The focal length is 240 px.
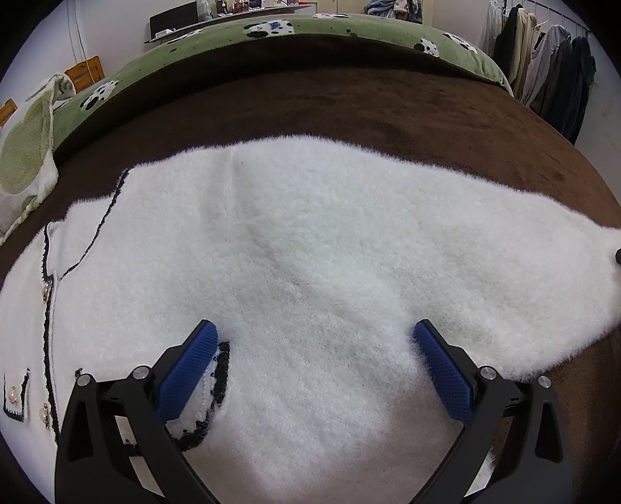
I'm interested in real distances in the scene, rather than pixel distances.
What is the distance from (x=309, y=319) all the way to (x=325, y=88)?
0.348 m

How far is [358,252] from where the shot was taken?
0.384 ft

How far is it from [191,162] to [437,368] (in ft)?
0.690

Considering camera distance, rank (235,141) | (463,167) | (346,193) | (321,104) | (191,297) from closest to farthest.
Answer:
(191,297), (346,193), (463,167), (235,141), (321,104)

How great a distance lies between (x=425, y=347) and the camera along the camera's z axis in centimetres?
8.9

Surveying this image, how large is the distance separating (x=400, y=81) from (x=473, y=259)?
0.417 metres

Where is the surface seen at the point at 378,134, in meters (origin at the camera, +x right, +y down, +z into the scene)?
(0.067, -0.124, 0.212)

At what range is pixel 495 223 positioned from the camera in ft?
0.427

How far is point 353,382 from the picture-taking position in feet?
0.279

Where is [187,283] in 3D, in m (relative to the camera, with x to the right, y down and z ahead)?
(-0.064, 0.013, 0.111)

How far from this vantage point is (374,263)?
0.114 metres

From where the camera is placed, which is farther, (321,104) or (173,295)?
(321,104)

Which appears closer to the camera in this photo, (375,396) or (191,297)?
(375,396)

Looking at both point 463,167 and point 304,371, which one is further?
point 463,167

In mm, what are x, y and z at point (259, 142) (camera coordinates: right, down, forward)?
(-40, -85, 159)

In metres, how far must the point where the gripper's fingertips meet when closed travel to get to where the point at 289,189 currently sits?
0.074

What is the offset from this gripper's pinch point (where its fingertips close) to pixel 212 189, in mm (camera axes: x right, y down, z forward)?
(-66, -80, 14)

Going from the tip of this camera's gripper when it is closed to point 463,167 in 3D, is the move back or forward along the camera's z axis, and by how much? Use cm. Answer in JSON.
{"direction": "forward", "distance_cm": 5.3}

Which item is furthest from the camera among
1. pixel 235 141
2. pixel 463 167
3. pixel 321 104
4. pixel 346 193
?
pixel 321 104

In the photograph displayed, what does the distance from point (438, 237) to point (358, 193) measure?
54 millimetres

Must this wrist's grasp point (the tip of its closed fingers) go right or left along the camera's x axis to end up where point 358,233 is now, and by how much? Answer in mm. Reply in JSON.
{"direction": "right", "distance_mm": 24}

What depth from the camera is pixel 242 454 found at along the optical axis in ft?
0.219

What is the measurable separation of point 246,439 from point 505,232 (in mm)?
193

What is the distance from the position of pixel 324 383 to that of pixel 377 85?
1.408 feet

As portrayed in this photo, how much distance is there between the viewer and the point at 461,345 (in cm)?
9.3

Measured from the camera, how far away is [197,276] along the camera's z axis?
11.2 cm

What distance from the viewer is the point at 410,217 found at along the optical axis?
13.1 centimetres
